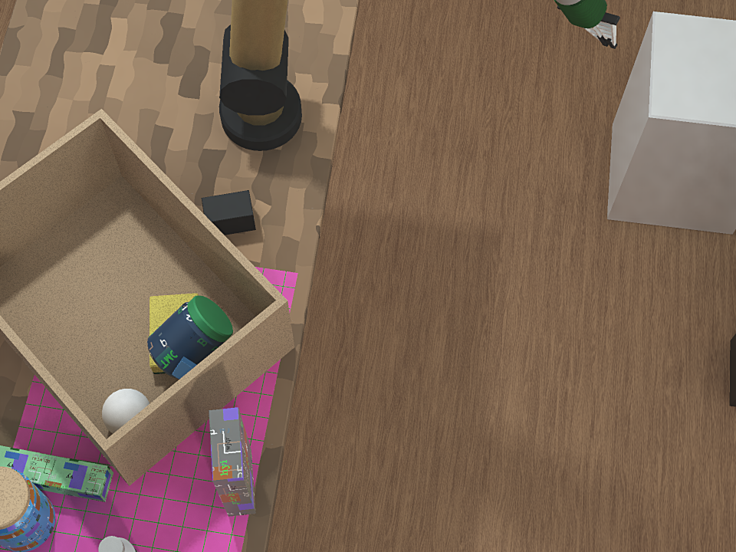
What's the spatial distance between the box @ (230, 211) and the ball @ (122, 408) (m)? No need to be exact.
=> 0.3
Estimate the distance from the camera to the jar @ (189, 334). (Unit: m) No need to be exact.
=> 1.6
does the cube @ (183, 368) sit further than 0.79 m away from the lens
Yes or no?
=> yes
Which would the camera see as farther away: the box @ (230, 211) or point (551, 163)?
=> point (551, 163)
